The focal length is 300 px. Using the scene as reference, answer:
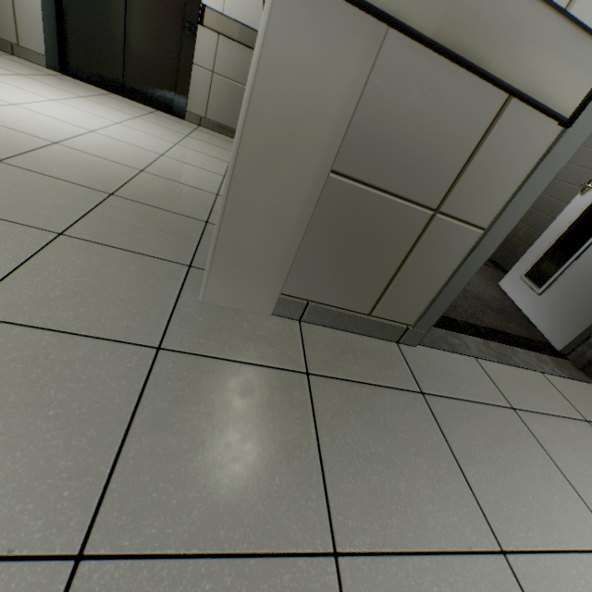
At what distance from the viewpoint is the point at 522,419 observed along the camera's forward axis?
129 cm

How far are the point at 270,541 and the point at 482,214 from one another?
1191 mm

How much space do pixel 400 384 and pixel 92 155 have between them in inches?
88.2

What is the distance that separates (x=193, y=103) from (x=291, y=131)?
3.65 m

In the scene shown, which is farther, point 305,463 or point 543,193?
point 543,193

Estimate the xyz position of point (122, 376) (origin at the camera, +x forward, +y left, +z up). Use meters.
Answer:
(0.81, 0.47, -0.22)

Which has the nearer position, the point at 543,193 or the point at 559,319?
the point at 559,319

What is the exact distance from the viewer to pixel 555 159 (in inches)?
38.2

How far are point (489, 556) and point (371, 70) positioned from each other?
131cm

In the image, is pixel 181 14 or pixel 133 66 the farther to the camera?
pixel 133 66

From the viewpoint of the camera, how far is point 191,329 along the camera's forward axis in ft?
3.37

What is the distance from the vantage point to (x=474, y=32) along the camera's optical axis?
0.73 metres

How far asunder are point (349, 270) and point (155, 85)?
399cm

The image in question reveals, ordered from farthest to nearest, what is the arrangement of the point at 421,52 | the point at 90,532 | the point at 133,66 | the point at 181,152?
the point at 133,66, the point at 181,152, the point at 421,52, the point at 90,532

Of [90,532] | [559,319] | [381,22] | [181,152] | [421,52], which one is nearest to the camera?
[90,532]

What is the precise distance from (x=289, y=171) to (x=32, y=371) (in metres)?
0.87

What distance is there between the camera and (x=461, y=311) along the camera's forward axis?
201cm

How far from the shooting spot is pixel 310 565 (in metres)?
0.62

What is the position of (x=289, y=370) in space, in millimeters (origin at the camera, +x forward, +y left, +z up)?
(1040, 21, -262)

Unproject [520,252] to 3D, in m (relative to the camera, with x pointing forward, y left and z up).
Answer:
(3.36, -2.55, 0.49)

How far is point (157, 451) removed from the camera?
2.27 ft

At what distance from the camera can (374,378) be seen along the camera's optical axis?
3.81 feet

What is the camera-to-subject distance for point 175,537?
0.58 meters
